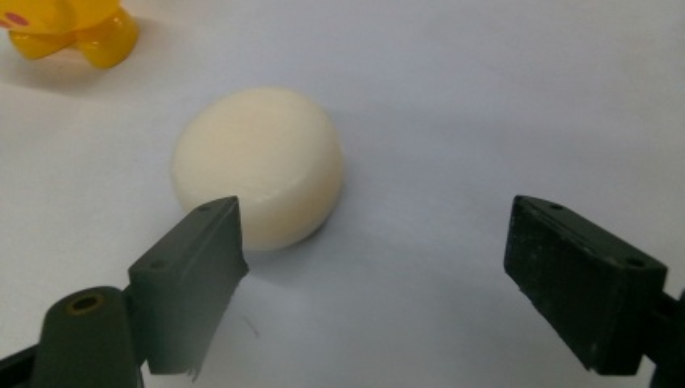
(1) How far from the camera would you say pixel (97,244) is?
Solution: 16.1 centimeters
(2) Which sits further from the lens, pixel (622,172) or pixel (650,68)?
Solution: Pixel (650,68)
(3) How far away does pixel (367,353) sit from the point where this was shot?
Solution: 12.6 centimeters
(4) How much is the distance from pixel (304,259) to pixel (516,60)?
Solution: 15.1 centimeters
